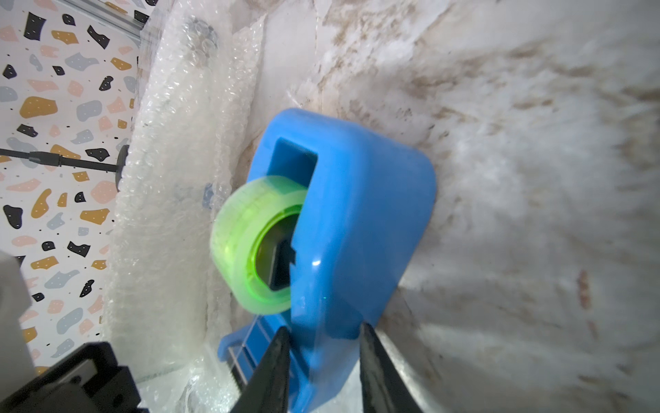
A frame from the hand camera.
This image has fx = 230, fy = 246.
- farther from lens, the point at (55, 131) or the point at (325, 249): point at (55, 131)
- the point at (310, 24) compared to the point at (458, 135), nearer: point at (458, 135)
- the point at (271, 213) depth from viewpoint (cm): 7.4
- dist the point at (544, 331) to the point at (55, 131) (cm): 87.4
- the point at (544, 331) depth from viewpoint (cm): 6.8
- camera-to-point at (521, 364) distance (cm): 7.0
